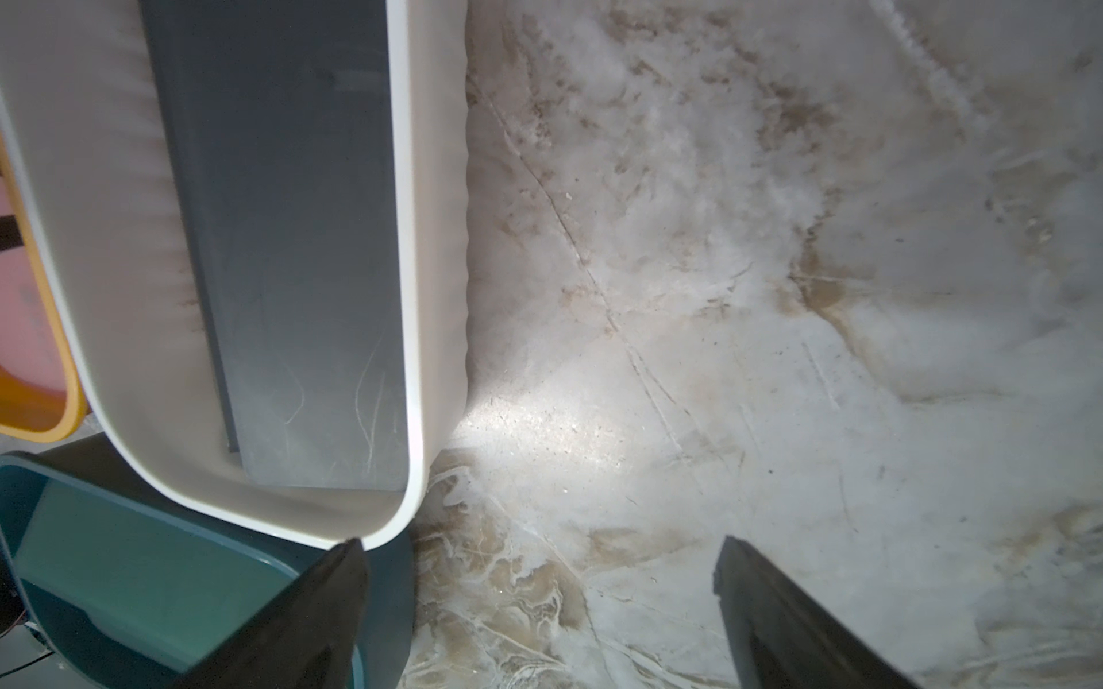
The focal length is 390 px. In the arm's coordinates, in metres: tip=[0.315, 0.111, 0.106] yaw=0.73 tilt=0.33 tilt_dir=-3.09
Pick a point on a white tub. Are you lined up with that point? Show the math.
White tub: pixel (143, 343)
Where the gripper would land: (598, 405)
Offset right in the image ≈ -0.205 m
Offset up in the image ≈ 0.026 m
Image right, in the arm's axes = (cos(yaw), sin(yaw)) = (cos(0.73), sin(0.73)) = (0.745, 0.667)
Image up, in the arm's axes = (-sin(yaw), cos(yaw)) = (-0.667, 0.745)
Move = offset right · image right + offset up · image up = -0.205 · (0.745, 0.667) + 0.026 · (-0.667, 0.745) = (-0.170, -0.117) m
Target = tip + move = (0.315, 0.111) + (-0.170, -0.117) = (0.145, -0.006) m
Length of the move = √((-0.170)² + (-0.117)²) = 0.206 m
Lined up (within 0.02 m)? 0.206 ≥ 0.02, so no
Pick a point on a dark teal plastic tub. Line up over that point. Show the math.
Dark teal plastic tub: pixel (139, 577)
Where the gripper would land: (598, 405)
Offset right in the image ≈ -0.227 m
Offset up in the image ≈ -0.091 m
Image right, in the arm's axes = (cos(yaw), sin(yaw)) = (cos(0.73), sin(0.73)) = (0.745, 0.667)
Image up, in the arm's axes = (-sin(yaw), cos(yaw)) = (-0.667, 0.745)
Move = offset right · image right + offset up · image up = -0.227 · (0.745, 0.667) + (-0.091) · (-0.667, 0.745) = (-0.108, -0.219) m
Target = tip + move = (0.315, 0.111) + (-0.108, -0.219) = (0.207, -0.108) m
Length of the move = √((-0.108)² + (-0.219)²) = 0.244 m
Lined up already (within 0.02 m)? 0.244 ≥ 0.02, so no
